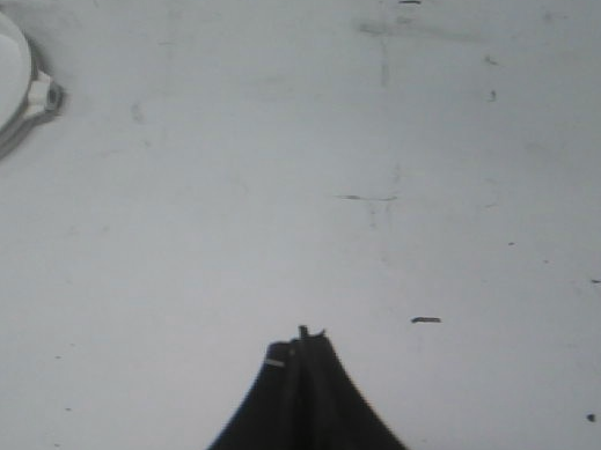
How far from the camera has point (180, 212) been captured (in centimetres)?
33.9

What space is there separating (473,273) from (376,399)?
0.088 metres

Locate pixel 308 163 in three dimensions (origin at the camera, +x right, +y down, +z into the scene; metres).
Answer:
(0.005, -0.037, 0.348)

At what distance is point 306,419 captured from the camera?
88 millimetres

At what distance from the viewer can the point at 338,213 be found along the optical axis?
335 millimetres

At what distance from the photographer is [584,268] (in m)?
0.319

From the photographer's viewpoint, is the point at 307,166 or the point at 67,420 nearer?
the point at 67,420

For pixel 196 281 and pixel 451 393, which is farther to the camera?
pixel 196 281

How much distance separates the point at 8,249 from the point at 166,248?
0.092 meters

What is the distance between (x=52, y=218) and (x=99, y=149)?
0.167ft

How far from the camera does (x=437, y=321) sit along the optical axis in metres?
0.310

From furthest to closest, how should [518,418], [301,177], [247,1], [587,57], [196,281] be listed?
[247,1] > [587,57] > [301,177] > [196,281] > [518,418]

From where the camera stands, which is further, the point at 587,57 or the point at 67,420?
the point at 587,57

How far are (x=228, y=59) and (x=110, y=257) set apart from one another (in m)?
0.150

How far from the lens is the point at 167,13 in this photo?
392 millimetres

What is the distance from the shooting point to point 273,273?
323 millimetres

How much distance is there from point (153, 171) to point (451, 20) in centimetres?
21.8

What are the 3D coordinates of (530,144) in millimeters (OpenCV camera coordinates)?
(138, -49, 347)

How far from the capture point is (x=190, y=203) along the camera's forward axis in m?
0.341

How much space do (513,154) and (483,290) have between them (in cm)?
8.8

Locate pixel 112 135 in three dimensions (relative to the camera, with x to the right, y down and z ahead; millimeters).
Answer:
(-118, -56, 359)

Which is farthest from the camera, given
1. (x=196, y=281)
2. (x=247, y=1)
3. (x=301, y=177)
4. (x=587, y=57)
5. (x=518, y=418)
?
(x=247, y=1)

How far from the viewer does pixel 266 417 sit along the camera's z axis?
0.273ft
